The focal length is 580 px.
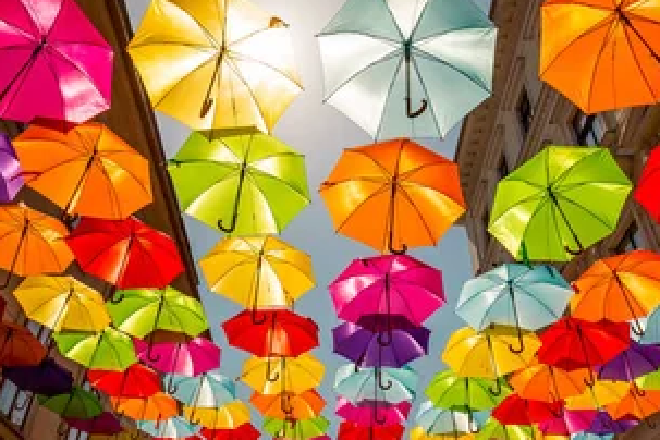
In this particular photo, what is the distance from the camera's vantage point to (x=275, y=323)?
28.5 feet

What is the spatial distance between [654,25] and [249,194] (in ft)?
14.6

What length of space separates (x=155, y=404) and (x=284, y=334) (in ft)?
12.8

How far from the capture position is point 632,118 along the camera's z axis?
11.4 meters

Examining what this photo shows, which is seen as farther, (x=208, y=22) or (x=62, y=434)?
(x=62, y=434)

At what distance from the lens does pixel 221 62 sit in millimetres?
5869

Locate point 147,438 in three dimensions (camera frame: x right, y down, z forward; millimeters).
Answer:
(-4336, 5261, 13590)

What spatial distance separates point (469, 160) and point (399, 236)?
16867 millimetres

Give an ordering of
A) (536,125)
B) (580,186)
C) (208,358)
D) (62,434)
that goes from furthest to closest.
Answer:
(536,125) > (62,434) > (208,358) > (580,186)

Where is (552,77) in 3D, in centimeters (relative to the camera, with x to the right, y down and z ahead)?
(209, -131, 553)

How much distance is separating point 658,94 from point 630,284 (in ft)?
9.83

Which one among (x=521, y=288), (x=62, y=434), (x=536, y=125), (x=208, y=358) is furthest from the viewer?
(x=536, y=125)

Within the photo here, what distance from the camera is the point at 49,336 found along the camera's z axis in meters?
13.1

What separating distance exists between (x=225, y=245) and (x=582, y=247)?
4679 millimetres

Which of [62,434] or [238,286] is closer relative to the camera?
[238,286]

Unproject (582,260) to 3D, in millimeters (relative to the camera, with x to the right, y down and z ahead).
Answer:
(6176, 1022, 13798)

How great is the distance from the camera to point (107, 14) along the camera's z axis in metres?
13.4

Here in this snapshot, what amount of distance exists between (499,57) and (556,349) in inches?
545

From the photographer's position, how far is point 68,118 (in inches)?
226

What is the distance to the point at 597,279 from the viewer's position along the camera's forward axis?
7.63m

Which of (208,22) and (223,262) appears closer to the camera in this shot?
(208,22)

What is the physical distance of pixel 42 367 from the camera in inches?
405

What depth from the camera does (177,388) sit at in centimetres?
1083
